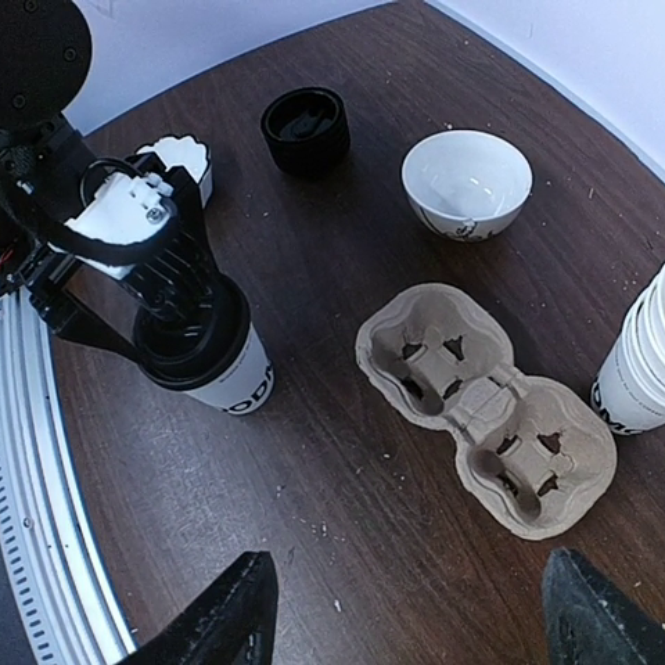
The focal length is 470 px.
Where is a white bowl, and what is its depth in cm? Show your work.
Position in the image: (467, 179)
Edge pixels: (405, 185), (531, 185)
Apparent span = 531 - 405 = 126 px
Real span ≈ 11.3 cm
Depth = focal length × real span / apparent span = 470 × 11.3 / 126 = 42.2 cm
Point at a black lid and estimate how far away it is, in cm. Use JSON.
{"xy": [304, 125], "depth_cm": 46.4}
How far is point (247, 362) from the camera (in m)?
0.32
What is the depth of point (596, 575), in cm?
7.6
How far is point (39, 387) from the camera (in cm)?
39.8
